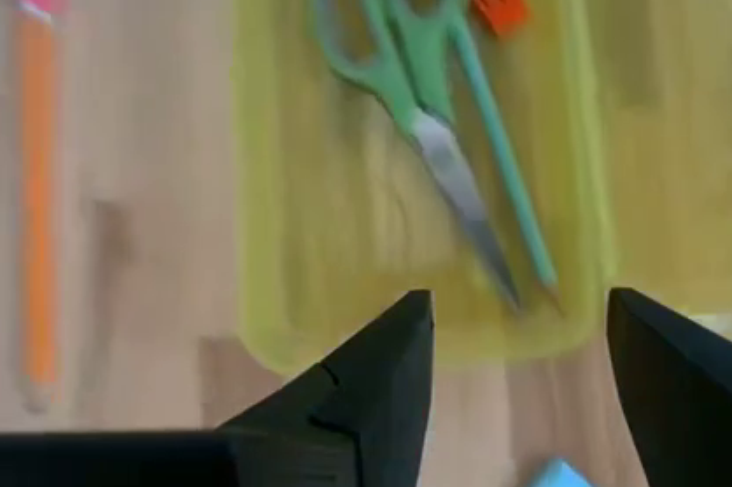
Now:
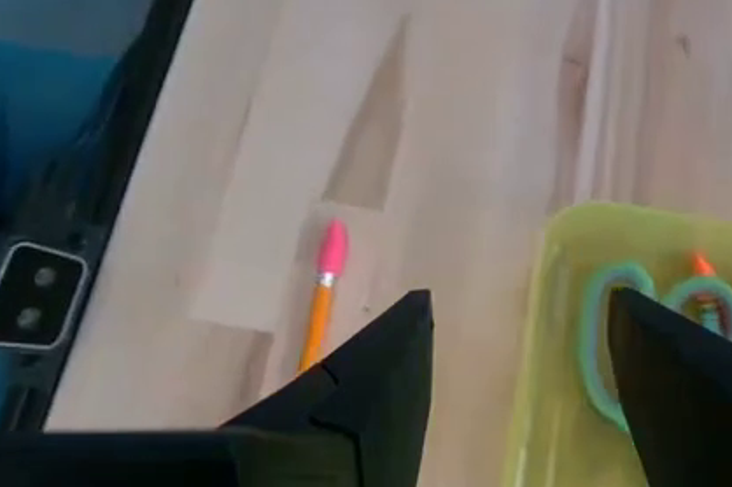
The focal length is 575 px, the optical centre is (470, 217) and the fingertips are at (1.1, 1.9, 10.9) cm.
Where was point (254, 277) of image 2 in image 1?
out of view
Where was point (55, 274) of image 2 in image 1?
out of view
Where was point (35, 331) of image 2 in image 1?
out of view
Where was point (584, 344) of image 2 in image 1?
[314, 19]
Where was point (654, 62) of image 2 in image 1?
out of view
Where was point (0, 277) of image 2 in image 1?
out of view
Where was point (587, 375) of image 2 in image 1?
[323, 47]
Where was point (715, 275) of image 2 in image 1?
out of view
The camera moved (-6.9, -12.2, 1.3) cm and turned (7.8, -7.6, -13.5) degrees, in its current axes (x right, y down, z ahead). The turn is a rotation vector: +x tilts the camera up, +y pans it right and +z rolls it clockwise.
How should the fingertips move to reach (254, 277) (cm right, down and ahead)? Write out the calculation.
In image 1: out of view, so can't triangulate
Estimated depth ≈ 28.0 cm
Right of the camera = (x - centre x) × depth / focal length = (254 - 470) × 28.0 / 575 = -10.5 cm
Down from the camera = (y - centre y) × depth / focal length = (277 - 217) × 28.0 / 575 = 2.9 cm
Offset = (right, down, depth) - fingertips = (-10.5, 2.9, 28.0) - (1.1, 1.9, 10.9) = (-11.6, 1.0, 17.1) cm
Would closing now pinch that exact spot? no
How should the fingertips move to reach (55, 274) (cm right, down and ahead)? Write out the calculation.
In image 1: out of view, so can't triangulate
Estimated depth ≈ 24.4 cm
Right of the camera ≈ -17.9 cm
Down from the camera ≈ 2.5 cm
Offset = (right, down, depth) - fingertips = (-17.9, 2.5, 24.4) - (1.1, 1.9, 10.9) = (-19.0, 0.6, 13.5) cm
Would closing now pinch that exact spot? no
